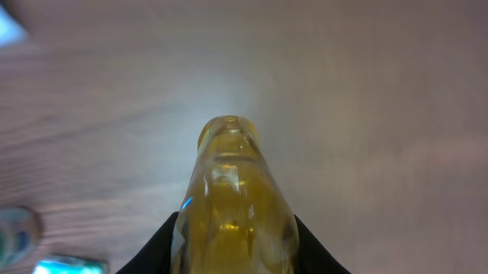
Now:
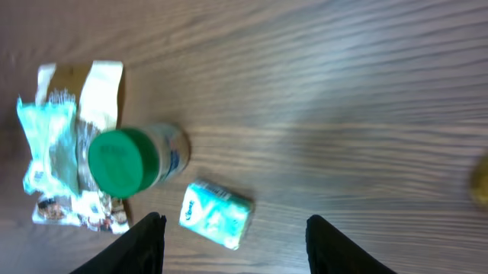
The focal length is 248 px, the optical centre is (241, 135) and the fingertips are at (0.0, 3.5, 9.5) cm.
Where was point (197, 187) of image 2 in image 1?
[48, 263]
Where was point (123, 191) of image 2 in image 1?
out of view
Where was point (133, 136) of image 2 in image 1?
out of view
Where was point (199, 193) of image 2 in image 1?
[50, 268]
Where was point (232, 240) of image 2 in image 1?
out of view
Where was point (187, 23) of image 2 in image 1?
[39, 120]
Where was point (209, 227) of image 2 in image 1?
out of view
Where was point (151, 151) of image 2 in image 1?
out of view
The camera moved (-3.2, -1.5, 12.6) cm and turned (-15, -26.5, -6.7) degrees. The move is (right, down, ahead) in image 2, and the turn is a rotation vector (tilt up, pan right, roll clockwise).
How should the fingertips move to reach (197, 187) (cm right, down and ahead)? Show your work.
Same point in image 1: (48, 263)
Lens distortion: small
With the camera's turn undone = (48, 263) rotated by (15, 26.5, 6.7) degrees = (192, 161)
Parallax in y = 161 - 187 = -26 px
Pixels from centre = 161 - 135 = 26 px
Depth = (focal length * move down - pixels from centre * move ahead) / parallax = (248 * (-1.5) - 26 * 12.6) / (-26) = (-372 - 327.6) / (-26) = -699.6 / (-26) = 26.9 cm
Right of the camera = (x - centre x) * depth / focal length = (197 - 241) * 26.9 / 248 = -4.8 cm
Down from the camera = (y - centre y) * depth / focal length = (187 - 135) * 26.9 / 248 = 5.6 cm
From the fingertips = (right, down, depth) - fingertips = (-4.8, 5.6, 26.9) - (0.0, 3.5, 9.5) = (-4.8, 2.1, 17.4) cm
Between the fingers? no
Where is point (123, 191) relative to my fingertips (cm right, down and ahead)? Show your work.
Same point in image 1: out of view, so can't triangulate
Depth by eye: about 22.8 cm
Right of the camera: about -11.0 cm
Down from the camera: about 5.2 cm
From the fingertips = (right, down, depth) - fingertips = (-11.0, 5.2, 22.8) - (0.0, 3.5, 9.5) = (-11.0, 1.7, 13.3) cm
Between the fingers? no
